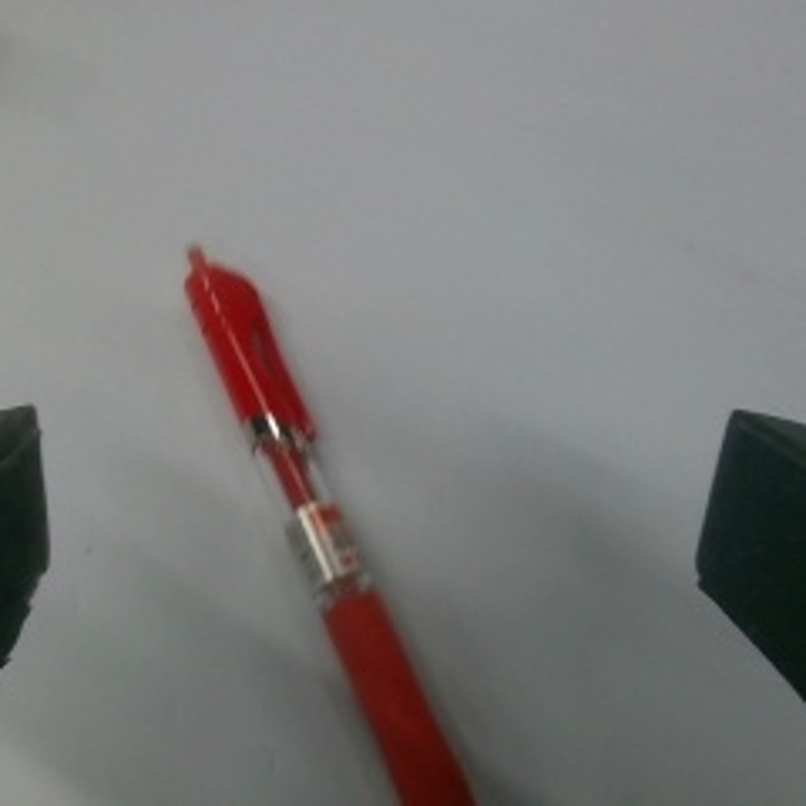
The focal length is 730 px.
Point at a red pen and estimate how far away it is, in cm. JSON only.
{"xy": [424, 770], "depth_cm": 12.4}
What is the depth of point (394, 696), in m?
0.130
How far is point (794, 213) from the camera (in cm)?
19.2
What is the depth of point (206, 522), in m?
0.155
